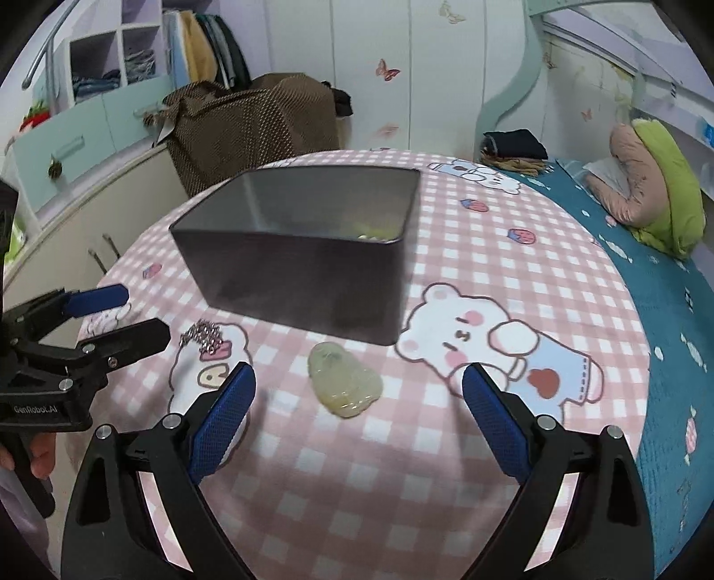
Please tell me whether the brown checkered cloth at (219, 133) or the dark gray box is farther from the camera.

the brown checkered cloth

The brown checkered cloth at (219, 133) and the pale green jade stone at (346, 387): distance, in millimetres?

913 mm

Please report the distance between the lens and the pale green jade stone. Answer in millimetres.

130 mm

